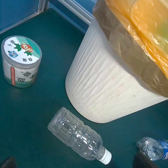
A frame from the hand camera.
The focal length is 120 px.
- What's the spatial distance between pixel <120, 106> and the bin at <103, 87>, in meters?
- 0.06 m.
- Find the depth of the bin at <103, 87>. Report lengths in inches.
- 9 in.
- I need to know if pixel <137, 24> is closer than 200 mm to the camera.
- Yes.
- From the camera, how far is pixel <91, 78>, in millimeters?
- 249 mm.
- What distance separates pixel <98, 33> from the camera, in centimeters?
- 21 cm.
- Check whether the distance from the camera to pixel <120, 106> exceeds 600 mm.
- No.
